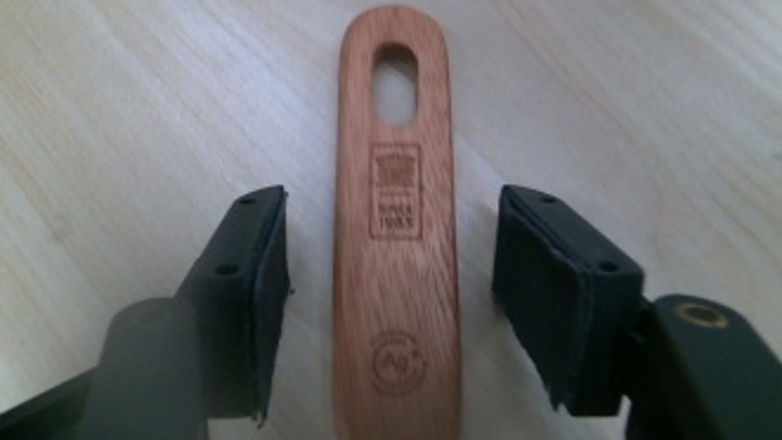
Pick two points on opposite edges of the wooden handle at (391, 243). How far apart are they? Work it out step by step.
Physical size ≈ 2.4 cm
Edge pixels: (336, 243), (454, 243)
Apparent size = 454 − 336 = 118 px
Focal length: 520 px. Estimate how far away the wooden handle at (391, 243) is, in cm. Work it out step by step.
Distance = focal length × physical size / apparent size = 520 × 2.4 / 118 = 10.6 cm
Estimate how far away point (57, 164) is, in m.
0.118
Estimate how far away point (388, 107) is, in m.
0.119
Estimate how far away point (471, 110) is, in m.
0.119
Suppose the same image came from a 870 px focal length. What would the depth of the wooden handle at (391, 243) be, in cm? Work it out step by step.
Distance = focal length × physical size / apparent size = 870 × 2.4 / 118 = 17.7 cm
